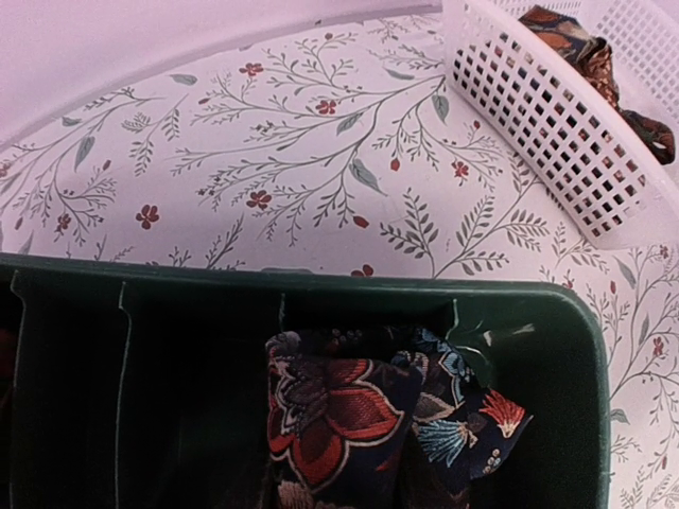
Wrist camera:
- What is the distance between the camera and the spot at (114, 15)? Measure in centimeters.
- 21.5 cm
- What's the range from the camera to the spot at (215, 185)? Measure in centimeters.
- 22.1 cm
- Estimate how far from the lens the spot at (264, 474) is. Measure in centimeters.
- 6.3 cm
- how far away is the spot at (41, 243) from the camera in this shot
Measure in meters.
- 0.198 m
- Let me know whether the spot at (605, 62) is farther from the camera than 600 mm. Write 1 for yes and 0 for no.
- 0
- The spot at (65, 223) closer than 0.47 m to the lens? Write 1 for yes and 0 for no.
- 1
